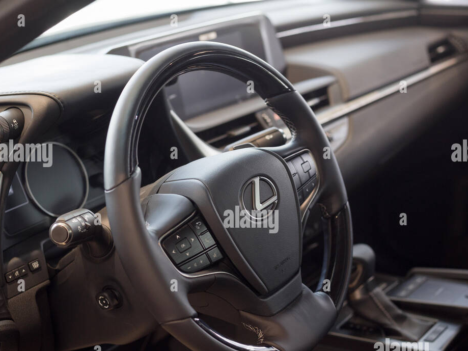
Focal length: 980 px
How wide is the gear shift lever located at (377, 299) where the fingers would close on it? -> It measures about 0.05 m.
Quick check: how far is the gear shift lever located at (377, 299) from the leather steering wheel rim located at (144, 233)? -> It's about 0.53 m.
Nearer to camera: the gear shift lever located at (377, 299), or the leather steering wheel rim located at (144, 233)? -> the leather steering wheel rim
